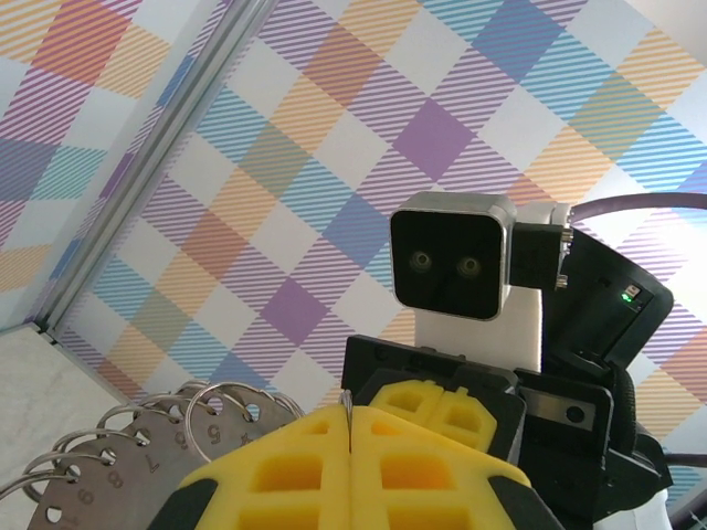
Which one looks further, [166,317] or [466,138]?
[166,317]

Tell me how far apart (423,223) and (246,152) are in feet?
1.942

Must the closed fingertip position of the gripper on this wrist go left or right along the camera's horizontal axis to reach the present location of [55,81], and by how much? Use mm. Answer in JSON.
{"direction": "left", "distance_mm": 319}

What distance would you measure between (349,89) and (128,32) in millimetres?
298

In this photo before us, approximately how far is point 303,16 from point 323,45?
0.053 metres

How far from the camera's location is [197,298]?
75.4 cm

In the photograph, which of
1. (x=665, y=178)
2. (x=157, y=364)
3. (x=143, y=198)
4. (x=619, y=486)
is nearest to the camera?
(x=619, y=486)

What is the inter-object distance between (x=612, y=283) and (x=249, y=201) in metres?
0.588

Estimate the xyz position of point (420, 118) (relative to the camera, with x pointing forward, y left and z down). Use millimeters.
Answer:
(640, -108, -219)

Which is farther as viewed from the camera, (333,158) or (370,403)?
(333,158)

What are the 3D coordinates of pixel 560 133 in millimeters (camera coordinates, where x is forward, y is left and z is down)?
(612, -303, -190)

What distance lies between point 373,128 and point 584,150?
11.94 inches

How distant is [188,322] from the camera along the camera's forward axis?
765mm

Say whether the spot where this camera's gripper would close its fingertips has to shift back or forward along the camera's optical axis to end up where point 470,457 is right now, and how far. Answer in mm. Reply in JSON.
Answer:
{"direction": "back", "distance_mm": 24}

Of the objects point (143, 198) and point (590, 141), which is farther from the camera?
point (143, 198)

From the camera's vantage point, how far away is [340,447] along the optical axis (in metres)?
0.072

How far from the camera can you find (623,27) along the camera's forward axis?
573mm

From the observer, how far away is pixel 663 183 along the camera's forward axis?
60.1cm

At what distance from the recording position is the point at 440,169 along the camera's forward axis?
0.650 meters

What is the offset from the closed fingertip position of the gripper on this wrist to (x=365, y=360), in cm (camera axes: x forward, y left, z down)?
(8.9, -0.7, 0.4)

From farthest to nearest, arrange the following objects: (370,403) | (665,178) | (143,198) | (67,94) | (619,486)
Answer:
(143,198) → (665,178) → (67,94) → (619,486) → (370,403)

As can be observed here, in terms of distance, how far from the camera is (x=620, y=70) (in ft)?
1.913

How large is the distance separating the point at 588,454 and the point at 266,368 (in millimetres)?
654

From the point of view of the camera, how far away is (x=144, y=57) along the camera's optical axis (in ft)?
1.827

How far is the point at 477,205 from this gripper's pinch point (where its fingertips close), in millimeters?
92

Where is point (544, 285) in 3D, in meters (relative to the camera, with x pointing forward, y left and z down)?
(0.150, -0.068, 0.007)

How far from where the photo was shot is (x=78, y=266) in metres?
0.746
